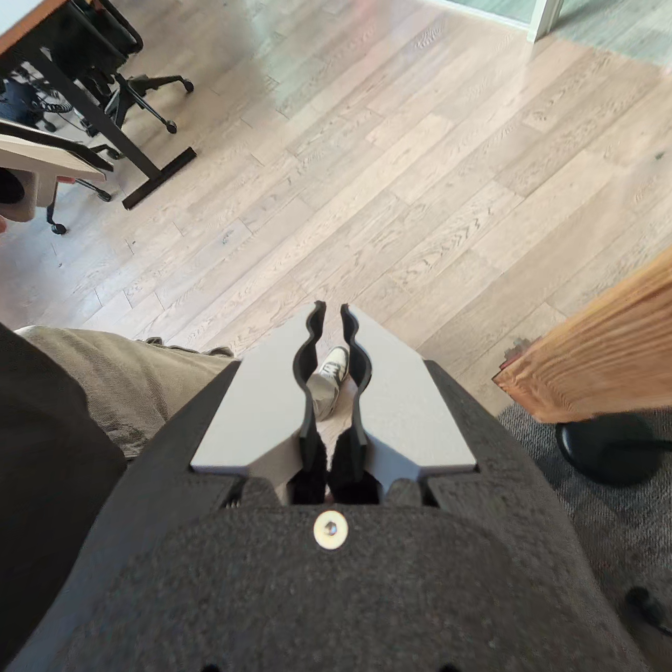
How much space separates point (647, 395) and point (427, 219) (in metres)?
0.987

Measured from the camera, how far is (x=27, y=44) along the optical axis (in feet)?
3.718

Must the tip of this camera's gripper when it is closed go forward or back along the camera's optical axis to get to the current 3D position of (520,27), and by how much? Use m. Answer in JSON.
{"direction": "forward", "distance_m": 1.253}

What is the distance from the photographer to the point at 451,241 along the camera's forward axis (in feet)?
3.801

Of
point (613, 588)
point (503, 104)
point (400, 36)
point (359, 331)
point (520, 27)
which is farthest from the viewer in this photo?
point (400, 36)

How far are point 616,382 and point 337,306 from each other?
891 millimetres

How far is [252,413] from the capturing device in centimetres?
7.6

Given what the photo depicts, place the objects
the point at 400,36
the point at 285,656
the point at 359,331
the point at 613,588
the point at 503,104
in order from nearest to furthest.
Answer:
the point at 285,656
the point at 359,331
the point at 613,588
the point at 503,104
the point at 400,36

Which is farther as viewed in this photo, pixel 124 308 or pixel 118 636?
pixel 124 308

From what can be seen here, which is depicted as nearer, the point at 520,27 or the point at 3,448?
the point at 3,448

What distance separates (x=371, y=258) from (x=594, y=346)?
0.892 meters

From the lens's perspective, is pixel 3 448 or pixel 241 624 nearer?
pixel 241 624

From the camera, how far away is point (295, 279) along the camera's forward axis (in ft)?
4.281

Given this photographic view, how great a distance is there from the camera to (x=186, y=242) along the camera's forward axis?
1571 mm

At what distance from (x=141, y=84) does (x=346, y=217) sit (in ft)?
6.028

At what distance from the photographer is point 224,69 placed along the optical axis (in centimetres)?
201.3

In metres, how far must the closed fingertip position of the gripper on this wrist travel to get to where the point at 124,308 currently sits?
1.810

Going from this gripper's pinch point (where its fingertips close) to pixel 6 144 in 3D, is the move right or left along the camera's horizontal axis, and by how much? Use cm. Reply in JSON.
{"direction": "left", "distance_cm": 22.2}

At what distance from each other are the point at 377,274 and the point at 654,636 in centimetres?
128.5

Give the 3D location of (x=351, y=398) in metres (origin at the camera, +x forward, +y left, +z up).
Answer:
(1.068, -0.058, -0.235)

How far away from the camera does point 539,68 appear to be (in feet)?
4.291

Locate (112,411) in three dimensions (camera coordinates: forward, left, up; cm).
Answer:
(26.8, 21.3, -7.2)

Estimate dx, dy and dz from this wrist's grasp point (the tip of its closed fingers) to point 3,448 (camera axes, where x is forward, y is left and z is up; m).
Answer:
(0.034, 0.219, -0.089)

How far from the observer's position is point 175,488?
60 mm

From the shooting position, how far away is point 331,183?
142.6 cm

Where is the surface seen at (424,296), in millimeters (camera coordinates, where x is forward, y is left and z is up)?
(1119, -349, 158)

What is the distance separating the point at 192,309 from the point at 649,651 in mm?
1892
